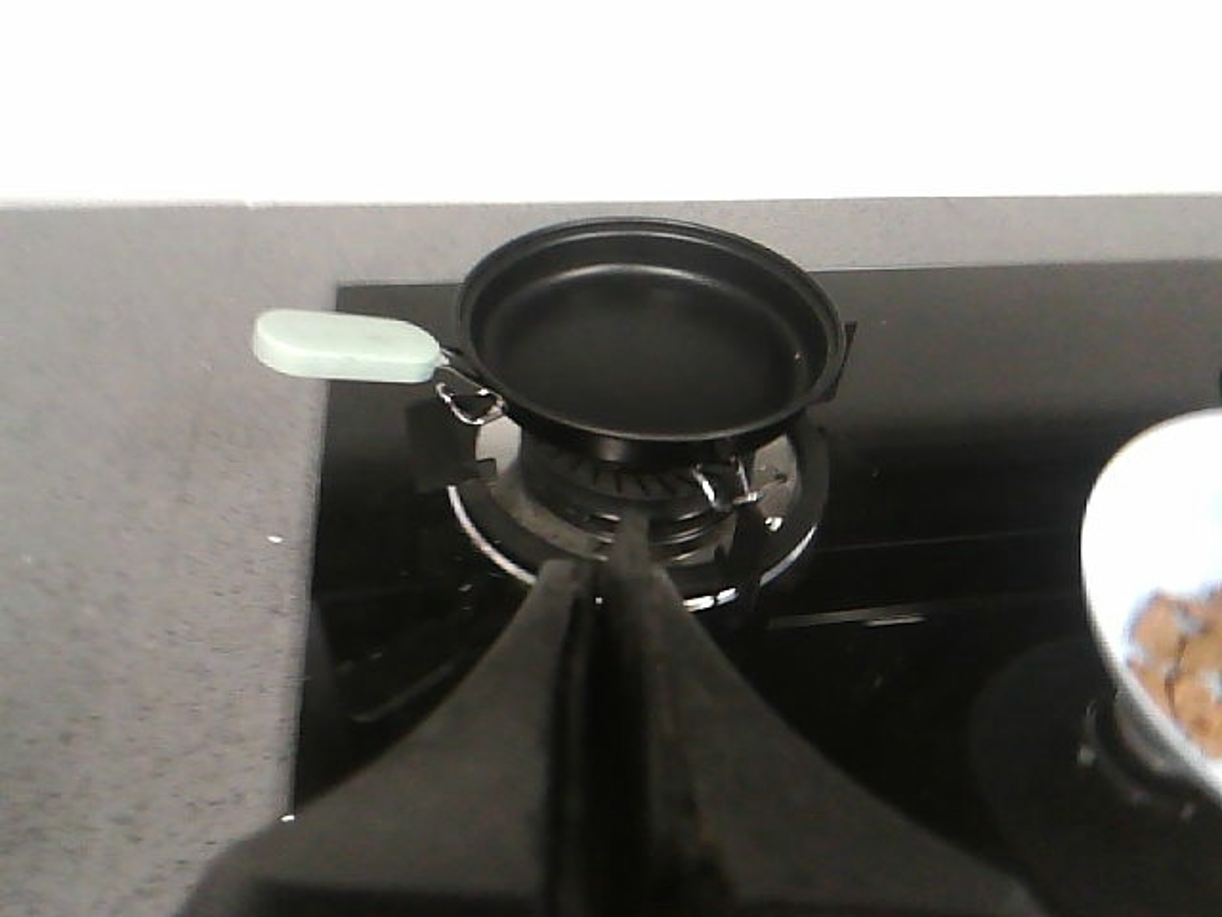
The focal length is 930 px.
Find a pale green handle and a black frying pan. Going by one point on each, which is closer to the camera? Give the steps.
Pale green handle: pixel (316, 344), depth: about 31.9 cm
Black frying pan: pixel (638, 342), depth: about 42.2 cm
Depths: 31.9 < 42.2
Answer: pale green handle
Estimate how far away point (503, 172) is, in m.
0.633
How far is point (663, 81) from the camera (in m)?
0.608
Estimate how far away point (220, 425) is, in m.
0.459
